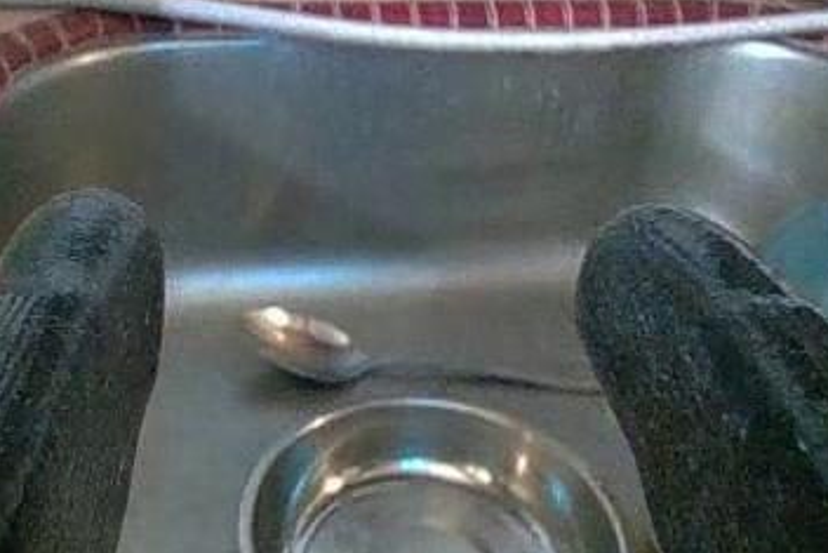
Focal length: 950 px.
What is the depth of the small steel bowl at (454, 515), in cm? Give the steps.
True span ≈ 14.9 cm
Edge pixels: (239, 532), (612, 504)
Span in pixels = √((612 − 239)² + (532 − 504)²) = 374 px
Distance from the camera = focal length × true span / span in pixels = 950 × 14.9 / 374 = 37.8 cm
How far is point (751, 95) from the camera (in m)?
0.468
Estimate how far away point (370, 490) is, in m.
0.411
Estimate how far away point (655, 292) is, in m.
0.090
